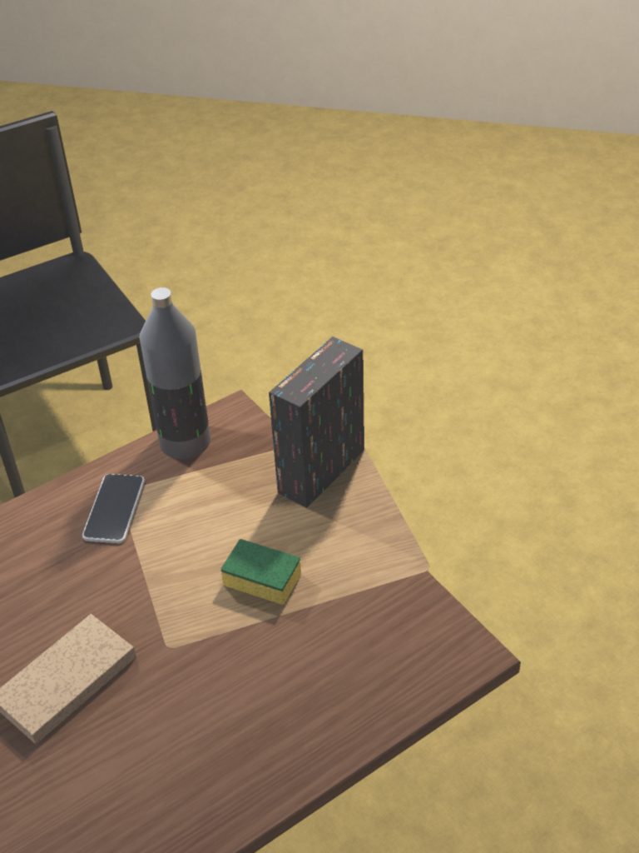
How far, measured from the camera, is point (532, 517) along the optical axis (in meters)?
2.806

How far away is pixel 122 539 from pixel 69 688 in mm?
286

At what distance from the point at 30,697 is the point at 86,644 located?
10.8 cm

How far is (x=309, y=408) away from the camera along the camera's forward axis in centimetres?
167.4

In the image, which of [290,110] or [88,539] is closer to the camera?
[88,539]

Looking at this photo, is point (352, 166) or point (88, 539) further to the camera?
point (352, 166)

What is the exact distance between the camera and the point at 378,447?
3.008 meters

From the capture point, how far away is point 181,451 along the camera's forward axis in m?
1.881

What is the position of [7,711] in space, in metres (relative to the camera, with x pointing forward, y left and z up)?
(1.515, 0.421, -0.384)

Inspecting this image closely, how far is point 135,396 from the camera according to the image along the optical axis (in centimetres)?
319.7

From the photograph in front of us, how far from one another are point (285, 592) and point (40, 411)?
1.704m

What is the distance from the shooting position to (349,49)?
4.214 meters

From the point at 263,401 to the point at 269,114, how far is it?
5.488ft

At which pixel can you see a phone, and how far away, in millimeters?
(113, 508), 1803 millimeters

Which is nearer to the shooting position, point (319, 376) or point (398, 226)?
point (319, 376)

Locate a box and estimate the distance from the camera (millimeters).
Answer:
[318, 421], 1713 millimeters

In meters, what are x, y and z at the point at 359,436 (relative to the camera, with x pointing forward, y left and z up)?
(1.851, -0.065, -0.016)

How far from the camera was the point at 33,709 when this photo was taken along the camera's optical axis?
151.7 centimetres

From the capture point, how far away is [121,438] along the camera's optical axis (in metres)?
3.071
